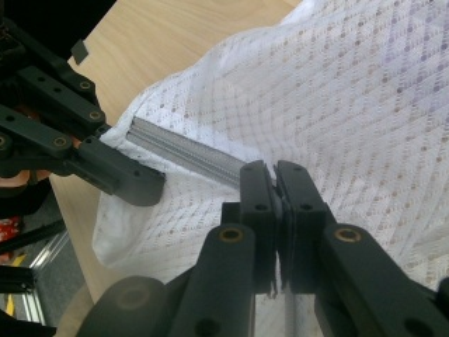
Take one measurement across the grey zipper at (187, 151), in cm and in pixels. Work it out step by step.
True span: about 1.4 cm
Opposite edges: (181, 166), (193, 139)
Span in the image = sqrt((193 - 181)^2 + (166 - 139)^2) = 30 px
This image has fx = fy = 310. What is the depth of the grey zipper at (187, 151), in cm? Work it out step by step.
Distance from the camera = focal length * true span / span in the image = 310 * 1.4 / 30 = 14.5 cm
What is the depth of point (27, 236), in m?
1.283
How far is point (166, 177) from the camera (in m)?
0.148
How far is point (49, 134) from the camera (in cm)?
13.5
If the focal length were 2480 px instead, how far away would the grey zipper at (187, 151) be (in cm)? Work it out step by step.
Distance from the camera = focal length * true span / span in the image = 2480 * 1.4 / 30 = 115.7 cm
